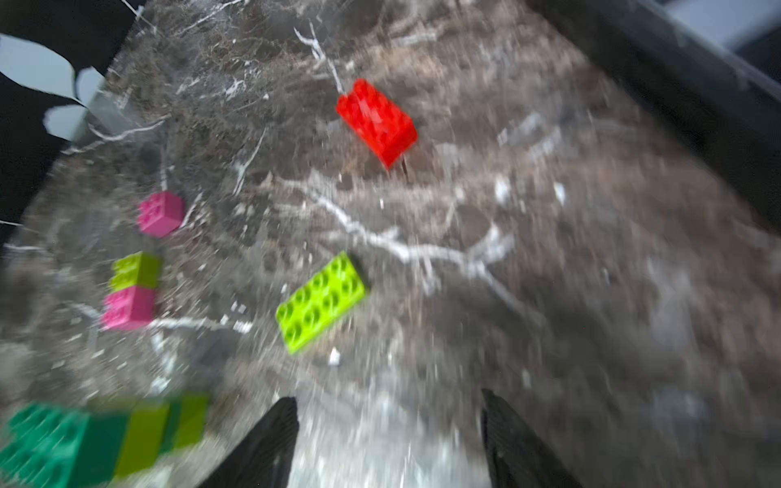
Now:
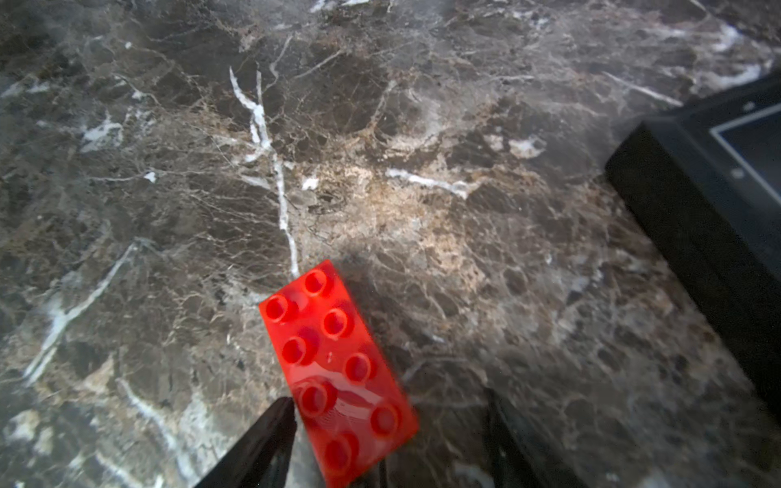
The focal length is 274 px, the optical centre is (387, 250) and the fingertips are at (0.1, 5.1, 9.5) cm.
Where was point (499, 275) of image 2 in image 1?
[454, 64]
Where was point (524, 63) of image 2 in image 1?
out of view
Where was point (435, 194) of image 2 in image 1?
[417, 41]
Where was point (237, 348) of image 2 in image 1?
[328, 145]
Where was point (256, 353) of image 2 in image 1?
[337, 143]
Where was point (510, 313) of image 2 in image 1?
[460, 77]
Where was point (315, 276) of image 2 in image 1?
[356, 87]
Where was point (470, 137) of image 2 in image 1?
[435, 5]
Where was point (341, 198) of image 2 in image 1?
[367, 64]
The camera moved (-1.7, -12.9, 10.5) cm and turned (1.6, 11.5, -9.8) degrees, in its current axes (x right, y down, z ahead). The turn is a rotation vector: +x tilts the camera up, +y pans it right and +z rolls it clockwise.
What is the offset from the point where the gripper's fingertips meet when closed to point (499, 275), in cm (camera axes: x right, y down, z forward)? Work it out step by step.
In image 1: (454, 64)
Lens distortion: small, but non-square pixels can throw off triangulation
Depth by eye ≈ 11.5 cm
Right of the camera = (x − centre x) × depth ÷ focal length = (499 − 387) × 11.5 ÷ 274 = 4.7 cm
Down from the camera = (y − centre y) × depth ÷ focal length = (275 − 250) × 11.5 ÷ 274 = 1.0 cm
From the fingertips = (right, down, depth) − fingertips = (4.7, 1.0, 11.5) − (0.1, 5.1, 9.5) = (4.6, -4.1, 2.0) cm
Between the fingers? no
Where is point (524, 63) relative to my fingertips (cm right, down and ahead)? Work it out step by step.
In image 1: out of view, so can't triangulate
Depth by eye ≈ 15.3 cm
Right of the camera ≈ 7.7 cm
Down from the camera ≈ -9.8 cm
From the fingertips = (right, down, depth) − fingertips = (7.7, -9.8, 15.3) − (0.1, 5.1, 9.5) = (7.6, -14.9, 5.8) cm
Between the fingers? no
